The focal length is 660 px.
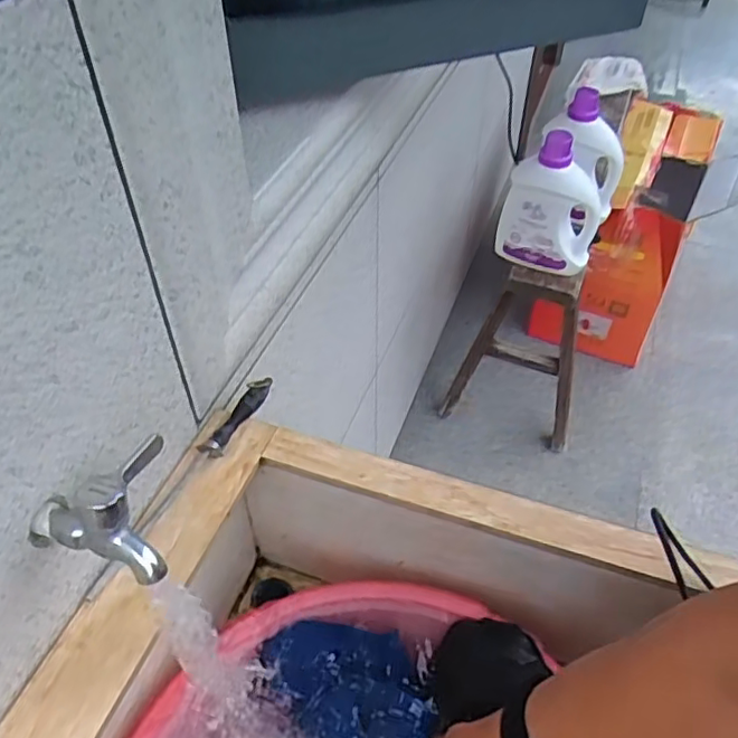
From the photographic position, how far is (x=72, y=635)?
1.616 ft

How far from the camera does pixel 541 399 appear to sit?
68.21 inches

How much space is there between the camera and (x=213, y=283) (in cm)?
56.9

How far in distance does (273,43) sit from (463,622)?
0.671m

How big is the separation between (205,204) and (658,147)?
169.1 cm

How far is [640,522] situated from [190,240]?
1291 millimetres

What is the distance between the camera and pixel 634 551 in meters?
0.547

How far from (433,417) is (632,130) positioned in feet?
3.226

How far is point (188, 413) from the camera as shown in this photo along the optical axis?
601 millimetres

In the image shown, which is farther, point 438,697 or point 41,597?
point 438,697

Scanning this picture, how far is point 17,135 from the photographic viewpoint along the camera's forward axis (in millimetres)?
349

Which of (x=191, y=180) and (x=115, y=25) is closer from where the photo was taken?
(x=115, y=25)

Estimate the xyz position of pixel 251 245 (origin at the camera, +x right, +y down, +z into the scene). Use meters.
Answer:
(-0.110, -0.116, 0.618)

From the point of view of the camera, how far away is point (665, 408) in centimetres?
173.8

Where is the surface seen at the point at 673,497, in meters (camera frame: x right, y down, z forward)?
(0.695, 0.292, 1.507)

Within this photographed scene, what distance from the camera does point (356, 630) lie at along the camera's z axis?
0.569m

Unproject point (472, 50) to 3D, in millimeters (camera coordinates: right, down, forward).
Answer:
(122, -374, 777)

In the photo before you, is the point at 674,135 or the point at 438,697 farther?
the point at 674,135

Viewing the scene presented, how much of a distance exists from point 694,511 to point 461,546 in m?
1.110

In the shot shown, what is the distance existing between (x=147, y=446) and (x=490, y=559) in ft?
1.058

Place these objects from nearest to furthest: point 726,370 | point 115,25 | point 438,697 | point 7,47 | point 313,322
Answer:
1. point 7,47
2. point 115,25
3. point 438,697
4. point 313,322
5. point 726,370

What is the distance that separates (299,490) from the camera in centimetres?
62.5

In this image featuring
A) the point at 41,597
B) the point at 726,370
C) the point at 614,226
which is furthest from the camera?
the point at 726,370
